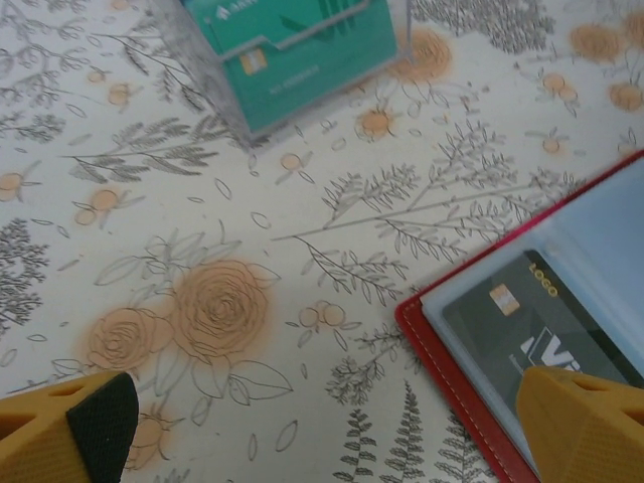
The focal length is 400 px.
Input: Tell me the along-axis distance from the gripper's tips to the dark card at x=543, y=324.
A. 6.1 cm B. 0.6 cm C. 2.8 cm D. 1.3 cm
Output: A. 6.1 cm
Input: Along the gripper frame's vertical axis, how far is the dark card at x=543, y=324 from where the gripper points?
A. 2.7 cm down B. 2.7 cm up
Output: A. 2.7 cm down
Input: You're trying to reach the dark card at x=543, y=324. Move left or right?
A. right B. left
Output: A. right
